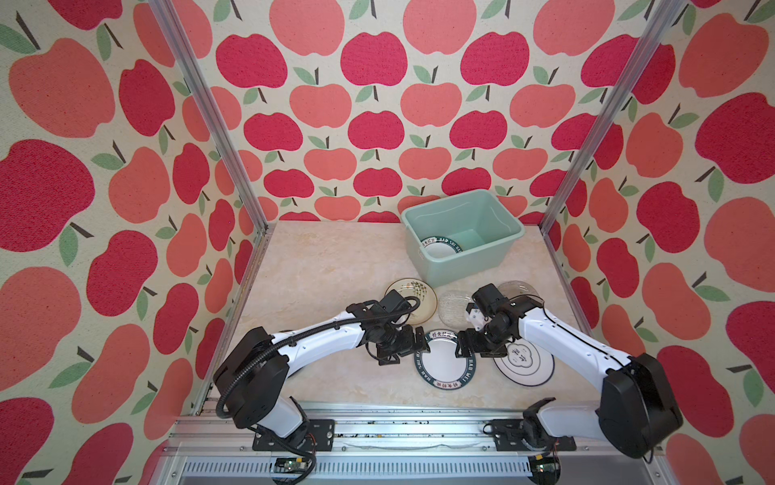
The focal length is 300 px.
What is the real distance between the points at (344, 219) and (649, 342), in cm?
106.3
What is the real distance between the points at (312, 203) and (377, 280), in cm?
41.8
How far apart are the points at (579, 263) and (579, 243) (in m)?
0.069
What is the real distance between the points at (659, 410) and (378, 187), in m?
0.962
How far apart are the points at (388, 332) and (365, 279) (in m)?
0.404
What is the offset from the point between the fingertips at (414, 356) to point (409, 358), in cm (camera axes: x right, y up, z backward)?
-0.8, -3.3, -7.7
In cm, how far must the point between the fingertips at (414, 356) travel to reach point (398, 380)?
9.9
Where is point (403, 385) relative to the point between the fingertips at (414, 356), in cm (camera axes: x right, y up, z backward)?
-3.0, -9.2, -2.4
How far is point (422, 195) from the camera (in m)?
1.168
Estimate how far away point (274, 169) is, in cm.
106.9
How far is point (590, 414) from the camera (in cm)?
50.5
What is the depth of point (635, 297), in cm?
80.8
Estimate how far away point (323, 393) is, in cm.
82.5
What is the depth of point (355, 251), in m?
1.150
